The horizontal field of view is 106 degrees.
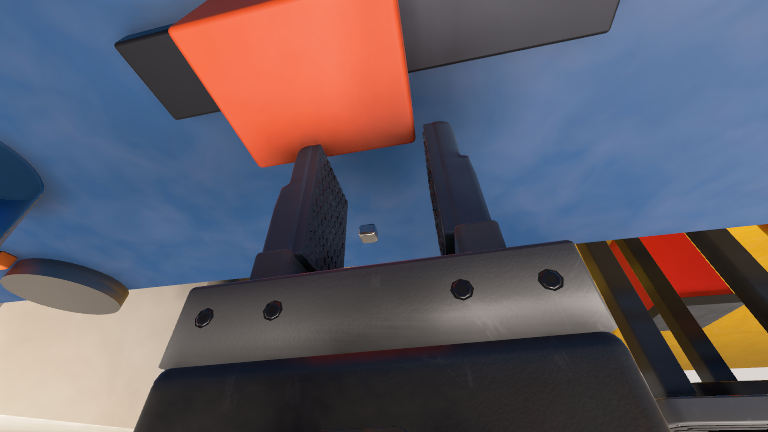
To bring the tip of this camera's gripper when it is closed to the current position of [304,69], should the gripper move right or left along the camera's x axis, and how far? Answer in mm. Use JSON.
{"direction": "left", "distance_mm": 25}

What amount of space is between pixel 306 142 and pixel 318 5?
0.158 feet

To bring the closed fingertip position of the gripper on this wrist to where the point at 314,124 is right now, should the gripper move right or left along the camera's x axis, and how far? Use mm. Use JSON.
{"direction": "left", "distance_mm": 25}

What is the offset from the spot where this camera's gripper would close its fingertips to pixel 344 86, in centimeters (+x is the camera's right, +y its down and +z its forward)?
(-1.2, -2.4, -2.9)

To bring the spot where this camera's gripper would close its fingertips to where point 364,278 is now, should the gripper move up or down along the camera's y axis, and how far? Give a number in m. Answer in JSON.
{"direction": "down", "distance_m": 0.036}

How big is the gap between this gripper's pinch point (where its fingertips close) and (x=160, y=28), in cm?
11.9

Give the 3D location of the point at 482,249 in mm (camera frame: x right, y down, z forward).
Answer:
(24, 8, 72)

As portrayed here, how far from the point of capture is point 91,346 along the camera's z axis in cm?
89.9

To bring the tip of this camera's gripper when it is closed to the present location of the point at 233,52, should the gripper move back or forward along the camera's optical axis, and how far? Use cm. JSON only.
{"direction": "back", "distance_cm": 3.7}

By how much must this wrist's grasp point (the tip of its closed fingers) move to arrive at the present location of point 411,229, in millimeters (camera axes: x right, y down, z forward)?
(26, 33, 125)

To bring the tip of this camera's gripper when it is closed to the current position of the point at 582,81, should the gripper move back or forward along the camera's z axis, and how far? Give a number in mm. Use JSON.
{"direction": "forward", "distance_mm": 26}

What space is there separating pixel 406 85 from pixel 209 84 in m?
0.068

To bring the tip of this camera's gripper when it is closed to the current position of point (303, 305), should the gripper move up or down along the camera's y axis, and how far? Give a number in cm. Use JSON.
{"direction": "down", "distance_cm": 4.2}

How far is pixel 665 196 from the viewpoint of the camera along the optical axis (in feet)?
0.729

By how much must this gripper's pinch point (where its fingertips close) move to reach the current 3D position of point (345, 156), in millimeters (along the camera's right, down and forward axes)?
(-24, -19, 65)

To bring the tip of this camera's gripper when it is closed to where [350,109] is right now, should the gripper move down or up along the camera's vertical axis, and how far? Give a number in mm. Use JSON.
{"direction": "up", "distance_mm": 18}

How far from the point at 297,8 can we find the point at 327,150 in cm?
5.0

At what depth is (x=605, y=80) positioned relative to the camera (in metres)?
0.155

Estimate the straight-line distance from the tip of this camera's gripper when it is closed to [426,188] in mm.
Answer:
93

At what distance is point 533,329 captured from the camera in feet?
0.179
